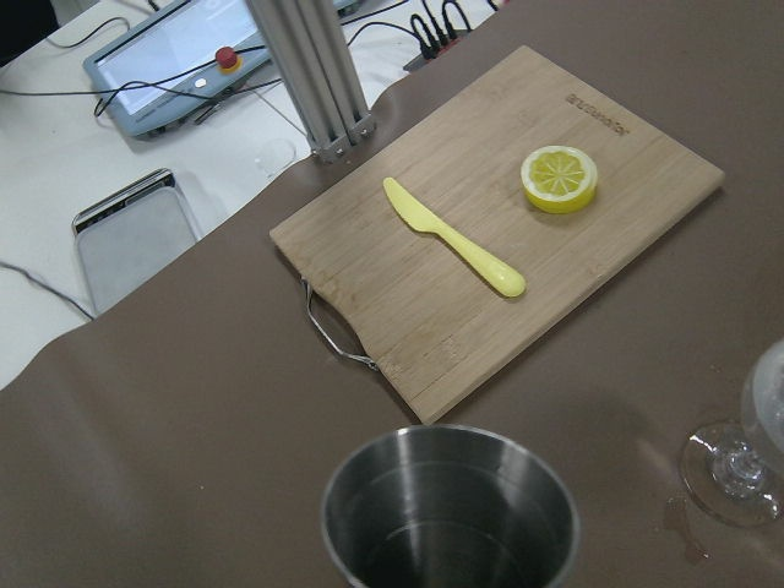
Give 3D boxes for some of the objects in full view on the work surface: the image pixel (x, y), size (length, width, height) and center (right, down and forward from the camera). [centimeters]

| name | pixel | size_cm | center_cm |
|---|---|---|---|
| wooden cutting board | [430, 325] | [34.8, 24.7, 1.7] | [8.8, -8.2, 52.4] |

